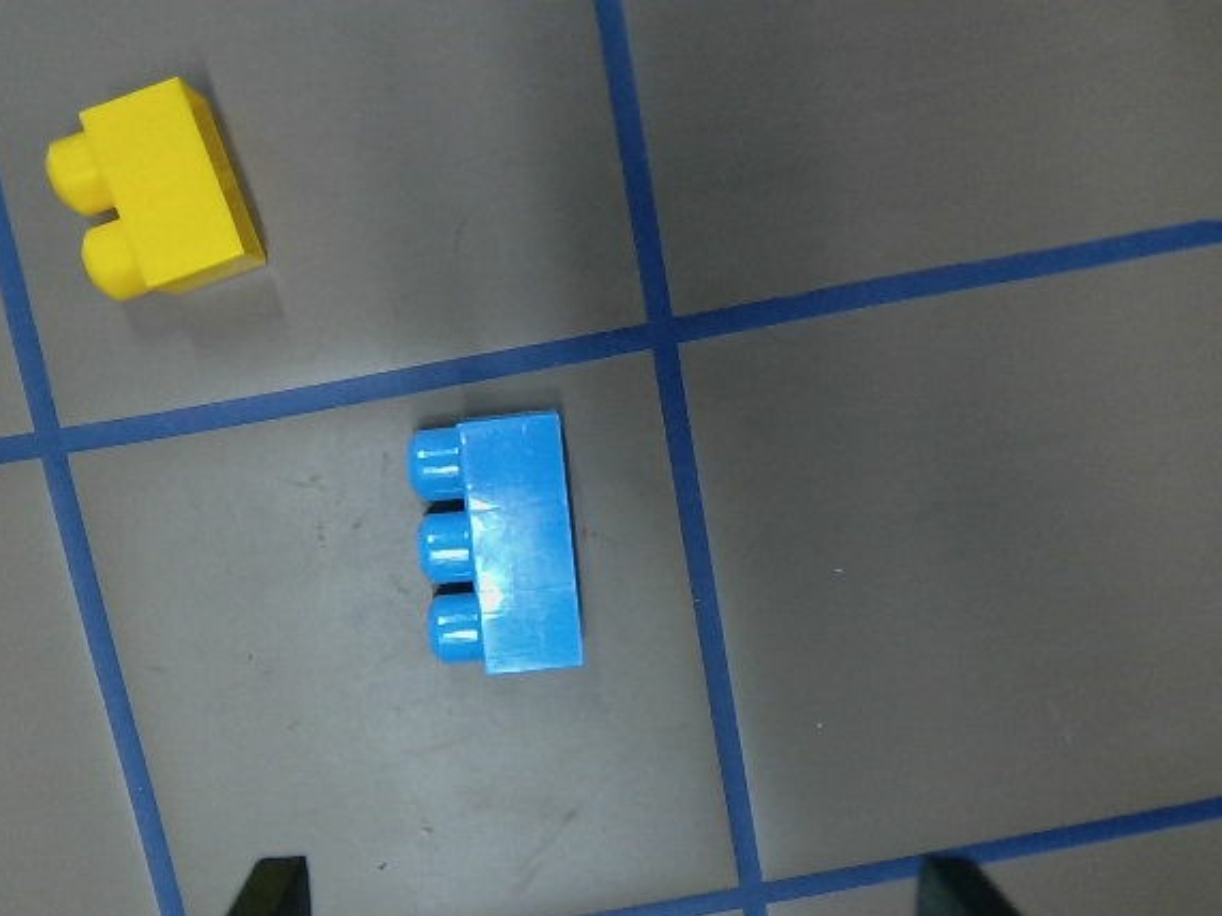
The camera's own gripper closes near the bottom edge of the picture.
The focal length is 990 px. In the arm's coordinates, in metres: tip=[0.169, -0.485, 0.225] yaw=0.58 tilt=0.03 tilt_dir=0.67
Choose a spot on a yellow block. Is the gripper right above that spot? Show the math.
Yellow block: at (144, 159)
Where the gripper would land: (561, 611)
Error right in the picture ≈ -0.140 m
Error up in the picture ≈ 0.162 m
Picture right, in the arm's axes = (cos(yaw), sin(yaw)) = (cos(0.58), sin(0.58)) = (0.836, 0.548)
Picture up, in the arm's axes = (-sin(yaw), cos(yaw)) = (-0.548, 0.836)
Move = error right * picture right + error up * picture up = -0.140 * (0.836, 0.548) + 0.162 * (-0.548, 0.836) = (-0.206, 0.059) m
Goal = tip + move = (0.169, -0.485) + (-0.206, 0.059) = (-0.037, -0.426) m
Distance to move = sqrt((-0.206)^2 + 0.059^2) = 0.214 m
Lined up (within 0.02 m)? 0.214 >= 0.02, so no
